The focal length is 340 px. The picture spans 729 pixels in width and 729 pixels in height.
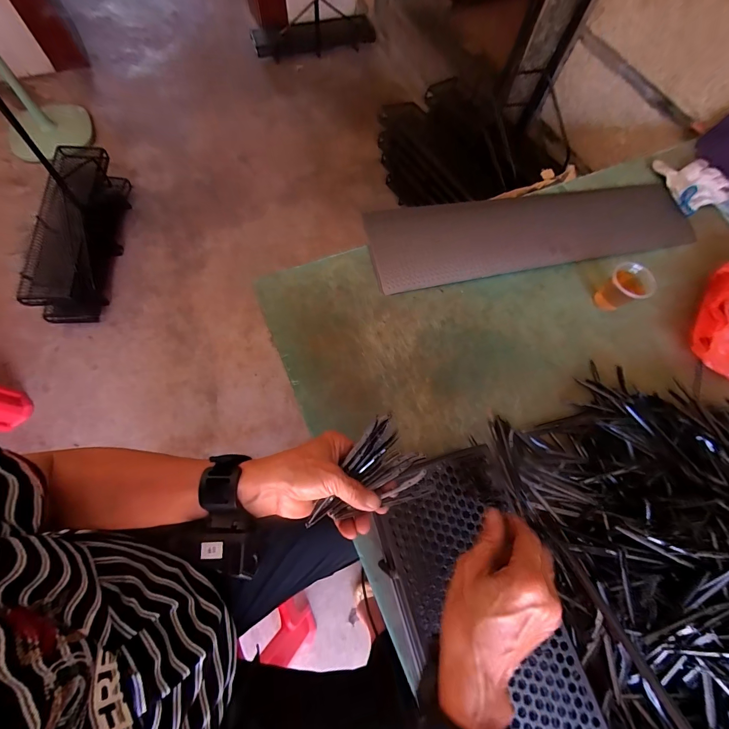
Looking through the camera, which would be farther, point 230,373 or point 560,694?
point 230,373

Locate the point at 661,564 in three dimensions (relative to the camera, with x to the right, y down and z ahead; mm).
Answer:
(315, 212, 360)

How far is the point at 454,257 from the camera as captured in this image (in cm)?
57.4

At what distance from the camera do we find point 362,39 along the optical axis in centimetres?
170.2

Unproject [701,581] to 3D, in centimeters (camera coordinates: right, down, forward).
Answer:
(33.4, 21.5, 33.6)

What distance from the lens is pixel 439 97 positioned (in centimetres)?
117.2

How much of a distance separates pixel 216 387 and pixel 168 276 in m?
0.44

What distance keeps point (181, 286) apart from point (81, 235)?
28.5cm

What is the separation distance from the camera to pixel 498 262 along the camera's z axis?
583 mm

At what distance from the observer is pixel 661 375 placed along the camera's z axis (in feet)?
1.68

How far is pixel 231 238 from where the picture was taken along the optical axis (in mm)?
1208

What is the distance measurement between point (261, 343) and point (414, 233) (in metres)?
0.68

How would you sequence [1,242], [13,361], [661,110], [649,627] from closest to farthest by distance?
[649,627] → [661,110] → [13,361] → [1,242]

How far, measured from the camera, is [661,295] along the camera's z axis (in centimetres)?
58.5

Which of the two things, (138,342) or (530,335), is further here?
(138,342)

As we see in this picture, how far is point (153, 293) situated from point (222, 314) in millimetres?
232

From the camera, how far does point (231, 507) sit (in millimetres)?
283

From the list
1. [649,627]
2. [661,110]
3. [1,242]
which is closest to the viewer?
[649,627]

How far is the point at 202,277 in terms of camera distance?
3.868 feet

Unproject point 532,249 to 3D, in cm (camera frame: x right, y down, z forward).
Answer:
(29.9, -20.5, 60.2)

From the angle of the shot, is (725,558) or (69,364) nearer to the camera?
(725,558)

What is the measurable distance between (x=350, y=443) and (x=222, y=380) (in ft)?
2.73

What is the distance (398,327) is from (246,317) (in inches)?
29.83
